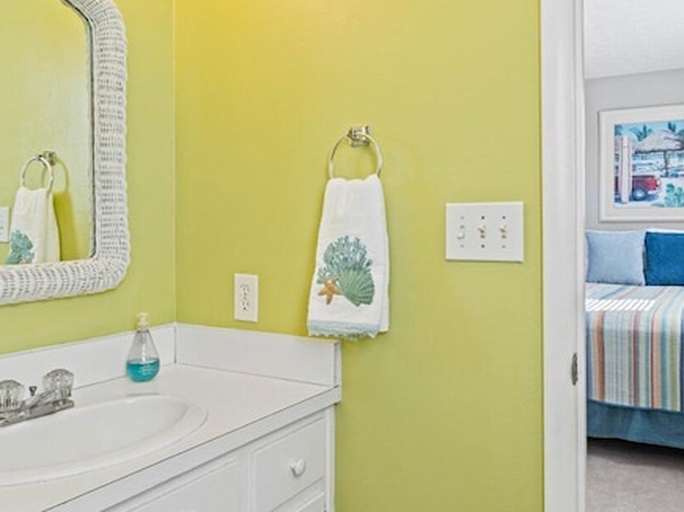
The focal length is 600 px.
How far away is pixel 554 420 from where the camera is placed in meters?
1.14

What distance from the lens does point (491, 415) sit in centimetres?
121

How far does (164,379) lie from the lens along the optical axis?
149 cm

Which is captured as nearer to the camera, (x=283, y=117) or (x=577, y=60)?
(x=577, y=60)

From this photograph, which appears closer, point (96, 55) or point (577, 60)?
point (577, 60)

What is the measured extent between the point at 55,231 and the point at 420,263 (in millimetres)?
800

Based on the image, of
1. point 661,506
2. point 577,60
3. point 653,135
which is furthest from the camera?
point 653,135

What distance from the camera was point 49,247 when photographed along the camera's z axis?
1.37 metres

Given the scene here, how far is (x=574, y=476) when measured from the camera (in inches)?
44.4

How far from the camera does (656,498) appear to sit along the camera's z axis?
2.58 m

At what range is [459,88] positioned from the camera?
4.01 feet

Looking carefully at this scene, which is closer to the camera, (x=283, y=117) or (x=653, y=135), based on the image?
(x=283, y=117)

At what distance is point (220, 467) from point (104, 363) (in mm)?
518

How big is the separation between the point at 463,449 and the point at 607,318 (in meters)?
2.06

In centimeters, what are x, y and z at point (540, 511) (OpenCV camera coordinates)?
(39, 50, 116)

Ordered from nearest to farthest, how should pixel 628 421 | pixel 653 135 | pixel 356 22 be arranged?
pixel 356 22
pixel 628 421
pixel 653 135

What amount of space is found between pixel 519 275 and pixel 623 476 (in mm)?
2155

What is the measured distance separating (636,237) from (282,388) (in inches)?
150

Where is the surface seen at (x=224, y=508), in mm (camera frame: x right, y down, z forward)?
(-206, 448, 1116)

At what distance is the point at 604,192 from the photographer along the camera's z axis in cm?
501

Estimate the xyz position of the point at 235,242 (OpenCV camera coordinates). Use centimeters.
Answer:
(-27, -4, 155)

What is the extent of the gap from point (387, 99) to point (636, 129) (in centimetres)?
434

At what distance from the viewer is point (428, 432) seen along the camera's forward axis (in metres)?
1.29
